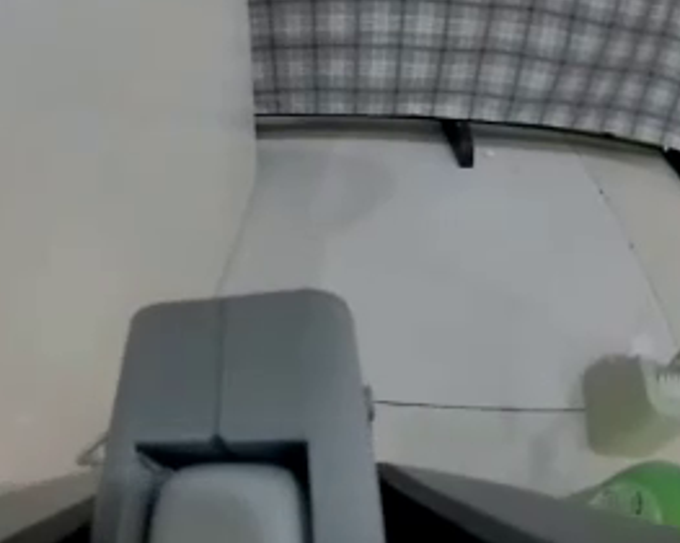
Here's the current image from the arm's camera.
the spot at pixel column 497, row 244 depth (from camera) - 61 cm.
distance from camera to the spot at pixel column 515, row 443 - 41 cm.
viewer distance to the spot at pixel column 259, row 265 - 56 cm.
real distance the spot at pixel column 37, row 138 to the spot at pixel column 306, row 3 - 57 cm.
